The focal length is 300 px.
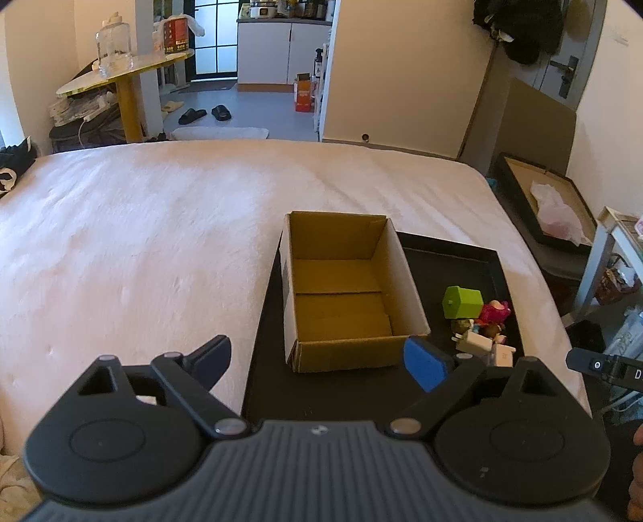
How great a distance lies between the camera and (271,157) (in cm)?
70.1

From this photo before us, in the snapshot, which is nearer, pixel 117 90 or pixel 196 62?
pixel 117 90

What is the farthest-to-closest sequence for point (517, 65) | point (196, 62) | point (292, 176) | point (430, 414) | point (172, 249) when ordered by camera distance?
1. point (196, 62)
2. point (517, 65)
3. point (292, 176)
4. point (172, 249)
5. point (430, 414)

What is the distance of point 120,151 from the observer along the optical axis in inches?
27.70

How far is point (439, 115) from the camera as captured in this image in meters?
1.504

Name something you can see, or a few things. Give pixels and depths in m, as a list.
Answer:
- yellow table (125, 77): 0.596 m
- white bed (161, 225): 0.507 m
- green cube (461, 302): 0.393 m
- black framed box (524, 209): 0.664 m
- white charger (476, 340): 0.371 m
- black tray (454, 261): 0.507 m

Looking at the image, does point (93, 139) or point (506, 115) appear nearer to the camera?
point (506, 115)

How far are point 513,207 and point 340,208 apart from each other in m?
0.527

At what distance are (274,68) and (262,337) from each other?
265.8 cm

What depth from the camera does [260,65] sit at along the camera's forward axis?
7.243 ft

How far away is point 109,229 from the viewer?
48.9 centimetres

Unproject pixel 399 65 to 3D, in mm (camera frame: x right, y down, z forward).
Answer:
(437, -1079, 1296)

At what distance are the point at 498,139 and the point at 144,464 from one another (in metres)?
1.040

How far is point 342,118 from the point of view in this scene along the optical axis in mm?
1547

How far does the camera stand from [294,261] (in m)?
0.443

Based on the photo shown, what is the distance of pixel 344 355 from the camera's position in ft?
1.017

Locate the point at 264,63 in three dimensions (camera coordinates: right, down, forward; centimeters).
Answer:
(-47.6, -182.2, 219.5)

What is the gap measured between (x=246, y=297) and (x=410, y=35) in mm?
1566
